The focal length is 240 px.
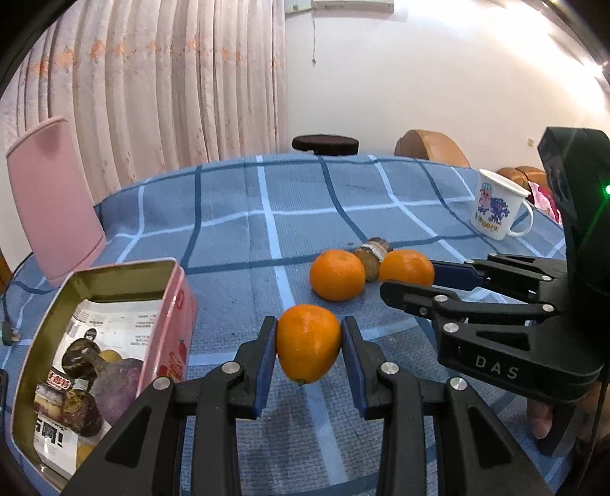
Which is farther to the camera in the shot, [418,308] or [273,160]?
[273,160]

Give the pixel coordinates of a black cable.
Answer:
(10,332)

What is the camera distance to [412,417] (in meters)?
0.052

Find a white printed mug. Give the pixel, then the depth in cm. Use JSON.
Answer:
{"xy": [500, 206], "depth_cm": 26.6}

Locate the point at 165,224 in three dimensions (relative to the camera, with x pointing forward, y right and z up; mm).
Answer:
(306, -216, 58)

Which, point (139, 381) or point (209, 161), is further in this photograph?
point (209, 161)

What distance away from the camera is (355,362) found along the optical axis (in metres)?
0.084

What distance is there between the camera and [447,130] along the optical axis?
1.908 metres

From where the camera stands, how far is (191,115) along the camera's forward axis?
1.012 metres

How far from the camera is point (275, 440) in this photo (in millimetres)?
109

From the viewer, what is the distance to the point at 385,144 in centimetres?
222.3

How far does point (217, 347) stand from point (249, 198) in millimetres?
238

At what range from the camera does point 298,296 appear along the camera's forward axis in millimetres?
205

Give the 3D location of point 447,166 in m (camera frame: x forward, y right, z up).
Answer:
(0.428, 0.316, 0.218)

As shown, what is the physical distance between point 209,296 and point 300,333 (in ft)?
0.428

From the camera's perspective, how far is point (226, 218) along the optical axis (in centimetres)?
31.1

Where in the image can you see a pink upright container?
[53,198]

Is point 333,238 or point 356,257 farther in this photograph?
point 333,238

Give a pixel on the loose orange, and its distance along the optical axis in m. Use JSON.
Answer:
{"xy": [337, 275], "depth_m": 0.185}

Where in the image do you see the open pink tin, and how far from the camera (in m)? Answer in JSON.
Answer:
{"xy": [183, 301], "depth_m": 0.161}

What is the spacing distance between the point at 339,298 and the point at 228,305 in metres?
0.096

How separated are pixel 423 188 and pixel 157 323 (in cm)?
44.1
